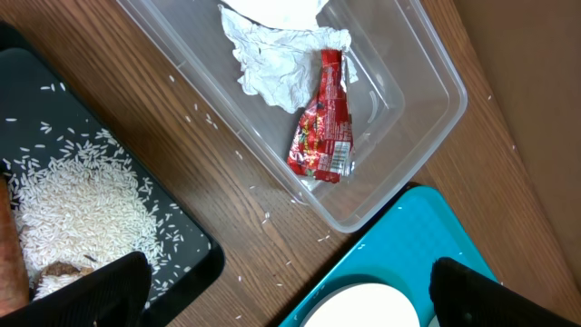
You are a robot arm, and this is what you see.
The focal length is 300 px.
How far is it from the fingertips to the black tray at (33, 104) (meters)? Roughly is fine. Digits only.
0.27
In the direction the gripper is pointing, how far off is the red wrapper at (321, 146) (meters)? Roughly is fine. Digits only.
0.22
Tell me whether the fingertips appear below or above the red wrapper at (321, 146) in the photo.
below
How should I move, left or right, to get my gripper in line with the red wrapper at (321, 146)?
right
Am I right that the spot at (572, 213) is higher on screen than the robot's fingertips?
yes
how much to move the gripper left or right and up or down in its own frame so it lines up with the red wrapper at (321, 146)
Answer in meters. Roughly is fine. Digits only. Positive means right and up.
0.03, -0.05
